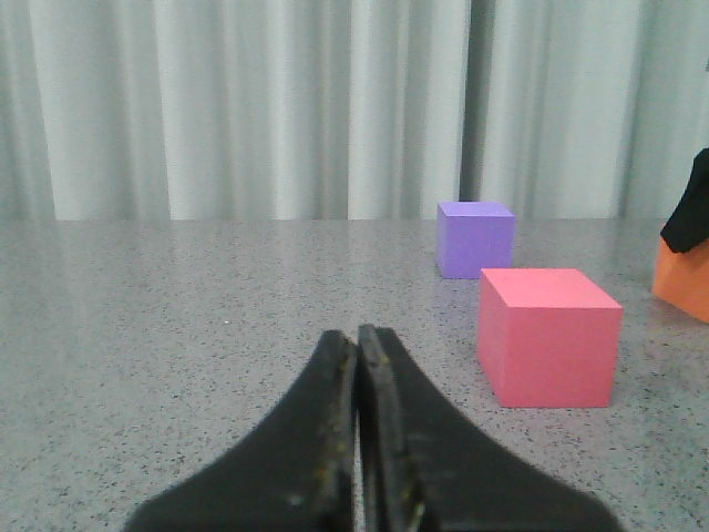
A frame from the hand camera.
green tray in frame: false
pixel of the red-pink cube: (548, 339)
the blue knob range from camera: can't see any blue knob
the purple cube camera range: 19.0 inches
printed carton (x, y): not visible
